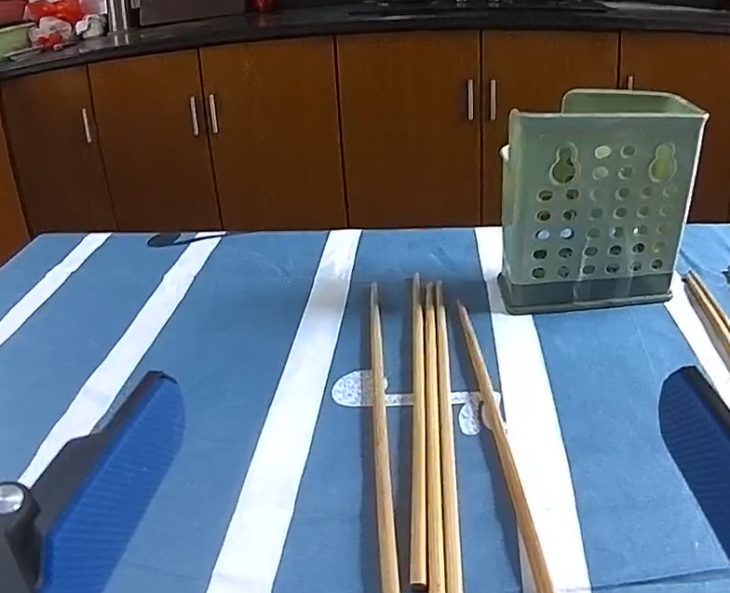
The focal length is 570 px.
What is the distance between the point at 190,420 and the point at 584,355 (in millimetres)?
239

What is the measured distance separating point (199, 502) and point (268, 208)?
1.399 meters

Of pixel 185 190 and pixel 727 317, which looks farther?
pixel 185 190

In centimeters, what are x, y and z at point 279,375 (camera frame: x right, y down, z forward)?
(-5.2, 4.9, 34.7)

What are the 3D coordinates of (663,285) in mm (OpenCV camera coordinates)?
(214, -3, 374)

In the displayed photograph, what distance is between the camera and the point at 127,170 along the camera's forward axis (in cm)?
158.3

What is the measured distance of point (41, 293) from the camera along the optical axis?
1.463 feet

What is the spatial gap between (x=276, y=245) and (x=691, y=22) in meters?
1.334

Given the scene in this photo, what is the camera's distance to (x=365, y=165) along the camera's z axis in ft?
4.950

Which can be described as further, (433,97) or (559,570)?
(433,97)

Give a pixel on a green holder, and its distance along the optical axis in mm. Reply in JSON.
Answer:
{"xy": [601, 194], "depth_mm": 336}

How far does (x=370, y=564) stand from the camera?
8.98 inches

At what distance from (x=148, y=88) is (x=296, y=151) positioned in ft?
1.527

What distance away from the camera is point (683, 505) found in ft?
0.745

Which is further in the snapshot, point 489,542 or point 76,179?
point 76,179

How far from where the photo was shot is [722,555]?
0.198 meters

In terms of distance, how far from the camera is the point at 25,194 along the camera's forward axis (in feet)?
5.467

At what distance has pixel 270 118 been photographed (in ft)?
4.800
